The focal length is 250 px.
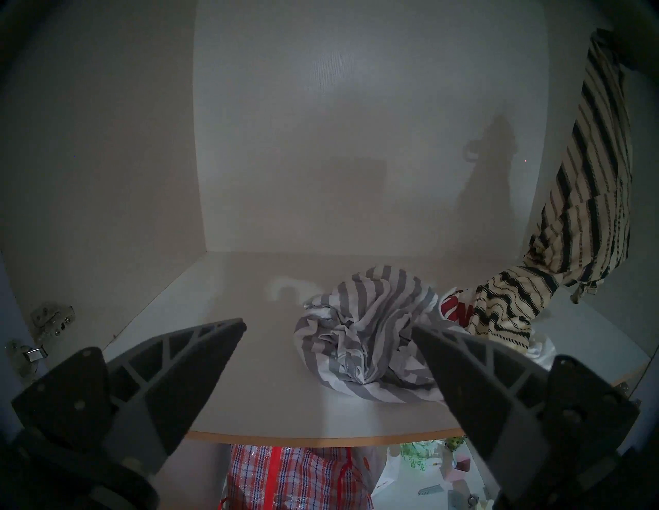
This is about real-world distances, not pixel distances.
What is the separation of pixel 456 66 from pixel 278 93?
1.479ft

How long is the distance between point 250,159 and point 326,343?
505 millimetres

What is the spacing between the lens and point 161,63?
39.6cm

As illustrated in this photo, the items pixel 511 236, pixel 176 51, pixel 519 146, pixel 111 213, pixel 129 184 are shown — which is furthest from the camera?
pixel 511 236

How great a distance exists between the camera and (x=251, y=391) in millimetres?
281

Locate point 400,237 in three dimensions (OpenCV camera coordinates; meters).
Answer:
(0.209, -0.047, 0.709)

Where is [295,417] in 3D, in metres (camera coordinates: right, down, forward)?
(-0.034, 0.177, 0.254)

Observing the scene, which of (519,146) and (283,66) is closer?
(283,66)

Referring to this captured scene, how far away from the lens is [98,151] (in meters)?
0.29

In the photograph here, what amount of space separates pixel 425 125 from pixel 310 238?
419mm

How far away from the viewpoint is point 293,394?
0.927 feet

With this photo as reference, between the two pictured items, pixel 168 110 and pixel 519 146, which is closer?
pixel 168 110

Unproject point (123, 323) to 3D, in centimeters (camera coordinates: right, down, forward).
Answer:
(-33.1, 11.3, 35.8)

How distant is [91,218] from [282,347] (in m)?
0.32

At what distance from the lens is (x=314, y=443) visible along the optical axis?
234mm

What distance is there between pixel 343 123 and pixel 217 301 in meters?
0.50

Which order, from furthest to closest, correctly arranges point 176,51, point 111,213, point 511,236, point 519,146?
point 511,236 → point 519,146 → point 176,51 → point 111,213

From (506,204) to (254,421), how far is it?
81.5 centimetres

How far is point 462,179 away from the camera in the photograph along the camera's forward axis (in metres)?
0.66

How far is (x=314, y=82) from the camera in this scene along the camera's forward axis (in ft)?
1.83

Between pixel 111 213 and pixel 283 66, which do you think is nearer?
pixel 111 213

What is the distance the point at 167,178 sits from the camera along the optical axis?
1.574 feet

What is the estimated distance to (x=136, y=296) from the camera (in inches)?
15.58
